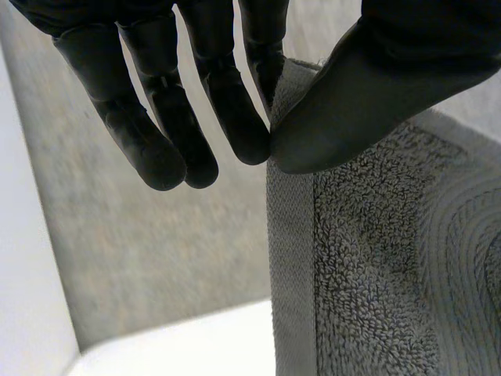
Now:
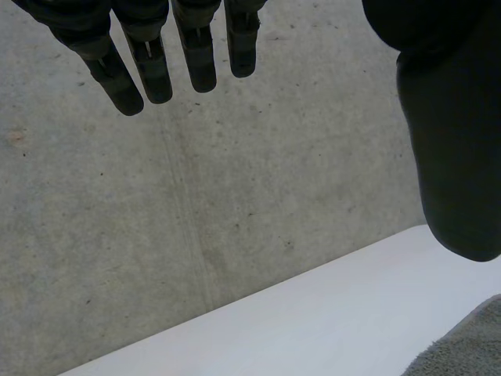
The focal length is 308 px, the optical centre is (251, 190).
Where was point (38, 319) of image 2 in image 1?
[202, 269]
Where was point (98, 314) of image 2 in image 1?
[243, 272]
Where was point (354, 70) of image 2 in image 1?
out of view
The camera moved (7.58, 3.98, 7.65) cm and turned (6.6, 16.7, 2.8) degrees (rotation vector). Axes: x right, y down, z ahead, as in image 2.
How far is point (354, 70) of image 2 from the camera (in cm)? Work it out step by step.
In image 1: out of view, so can't triangulate
Estimated depth ≈ 84.0 cm
